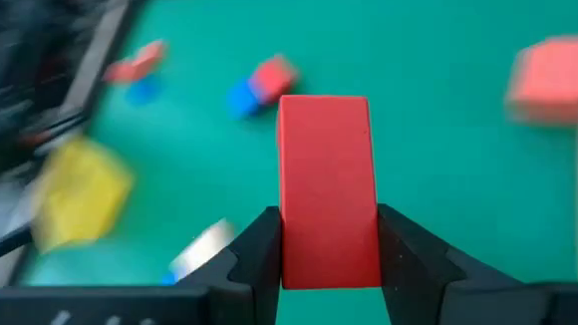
Estimate depth: the red block at pixel [327, 186].
Maybe 9.4 centimeters.
Q: distance between the surface at [444, 289] and the red block at pixel [327, 186]?
Around 4.3 centimeters.
Report the point-to-point distance between the surface at [263, 68] and the surface at [257, 58].
Best guess: 5.7 centimeters.
The surface at [440, 176] from the surface at [100, 131], distance?
~59.3 centimeters
